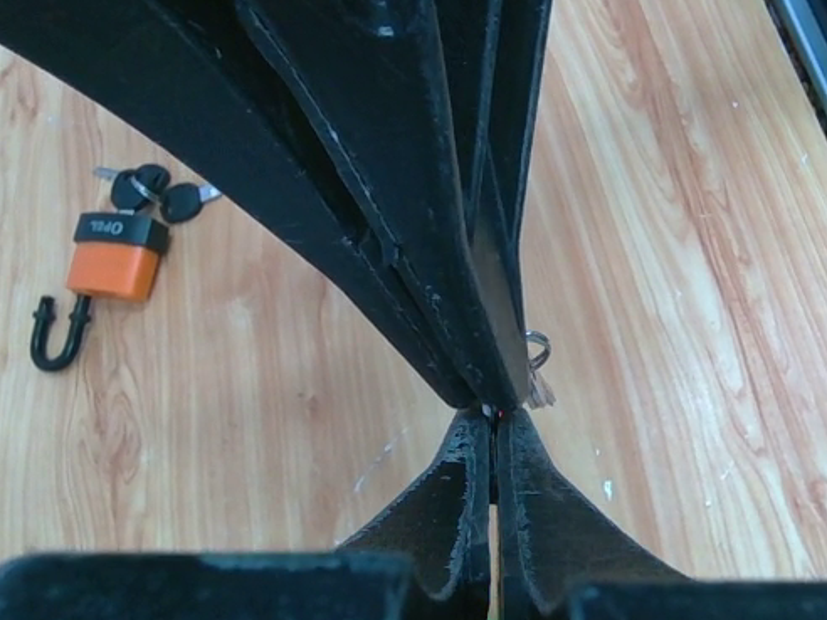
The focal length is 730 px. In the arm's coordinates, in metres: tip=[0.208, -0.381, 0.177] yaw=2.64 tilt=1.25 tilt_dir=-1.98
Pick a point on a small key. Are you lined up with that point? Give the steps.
Small key: at (185, 195)
Spot straight below the gripper: (496, 421)
Gap right in the image ≈ -0.213 m
Gap up in the image ≈ 0.167 m
Image right, in the arm's axes = (cos(yaw), sin(yaw)) = (cos(2.64), sin(2.64)) = (-0.877, 0.481)
Image up, in the arm's axes = (-sin(yaw), cos(yaw)) = (-0.481, -0.877)
Move = gap right × image right + gap up × image up = -0.213 × (-0.877, 0.481) + 0.167 × (-0.481, -0.877) = (0.106, -0.249) m
New position = tip + move = (0.208, -0.381) + (0.106, -0.249) = (0.314, -0.630) m
Length of the move = √(0.106² + (-0.249)²) = 0.271 m
Lined up (within 0.02 m)? 0.271 ≥ 0.02, so no
